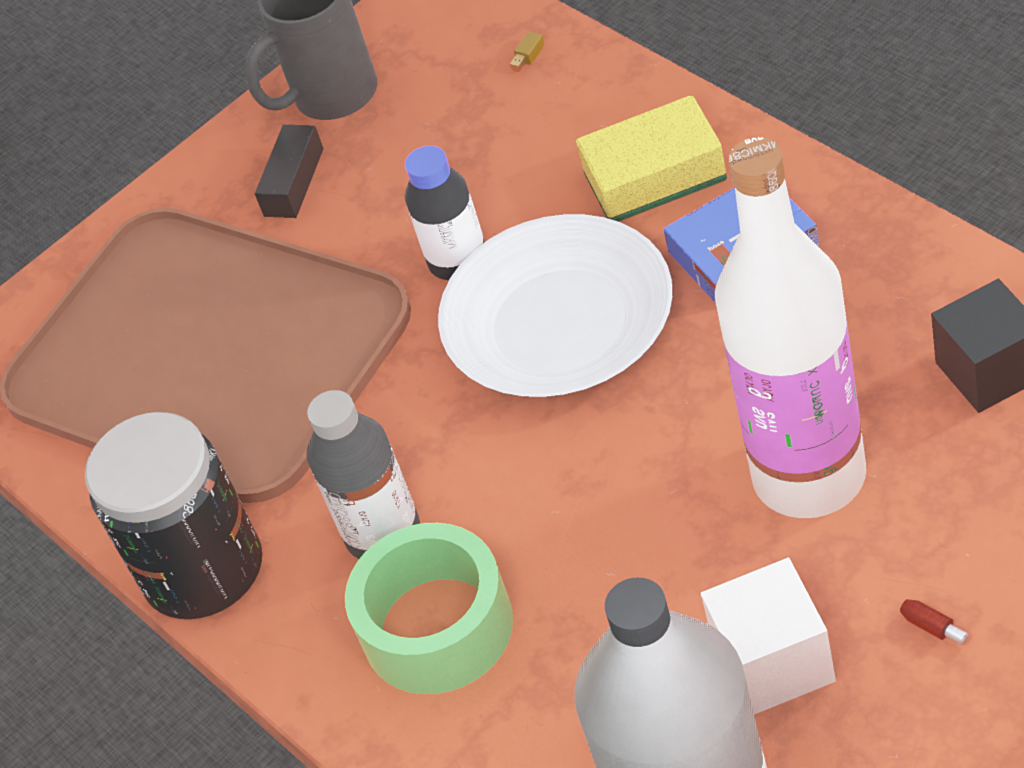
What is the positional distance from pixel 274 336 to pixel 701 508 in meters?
0.365

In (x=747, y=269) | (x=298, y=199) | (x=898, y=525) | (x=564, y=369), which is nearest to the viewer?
(x=747, y=269)

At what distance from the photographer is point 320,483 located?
1487 mm

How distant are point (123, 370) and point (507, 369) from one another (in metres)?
0.296

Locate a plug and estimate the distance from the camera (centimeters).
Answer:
(932, 621), 141.1 centimeters

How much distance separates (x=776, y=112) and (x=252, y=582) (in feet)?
4.828

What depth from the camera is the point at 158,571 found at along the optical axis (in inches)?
58.78

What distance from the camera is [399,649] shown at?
143.6 centimetres

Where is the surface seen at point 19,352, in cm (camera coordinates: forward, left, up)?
(171.8, 37.0, 2.4)

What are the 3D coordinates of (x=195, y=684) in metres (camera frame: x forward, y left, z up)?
(2.480, 0.343, -0.326)

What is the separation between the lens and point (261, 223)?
1767mm

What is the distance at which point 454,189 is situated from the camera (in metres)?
1.634

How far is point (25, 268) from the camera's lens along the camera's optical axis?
5.869ft

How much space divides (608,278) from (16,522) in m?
1.233

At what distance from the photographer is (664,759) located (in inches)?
44.76

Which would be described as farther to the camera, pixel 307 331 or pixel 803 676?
pixel 307 331

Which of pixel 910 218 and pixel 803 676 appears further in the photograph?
pixel 910 218

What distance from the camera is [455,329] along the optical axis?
64.32 inches
